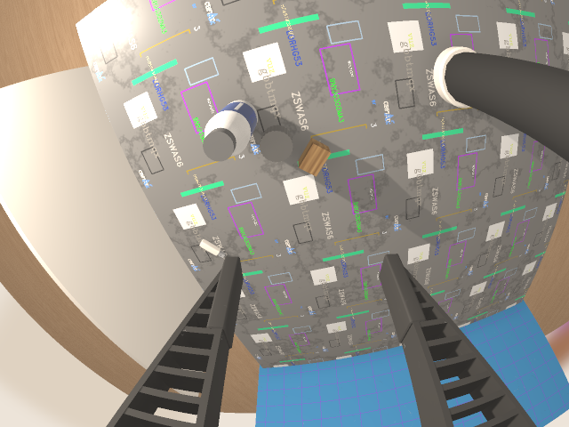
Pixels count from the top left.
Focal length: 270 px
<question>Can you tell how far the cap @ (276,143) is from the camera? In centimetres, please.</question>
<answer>33 centimetres</answer>
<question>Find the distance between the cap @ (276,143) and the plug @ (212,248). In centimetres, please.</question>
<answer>22 centimetres</answer>
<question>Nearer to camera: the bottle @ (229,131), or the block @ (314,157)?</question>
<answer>the bottle</answer>
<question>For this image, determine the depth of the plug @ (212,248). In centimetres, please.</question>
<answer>45 centimetres</answer>
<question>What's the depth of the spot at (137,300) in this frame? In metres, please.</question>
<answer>0.60 metres</answer>
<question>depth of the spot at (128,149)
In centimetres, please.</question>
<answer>36 centimetres</answer>
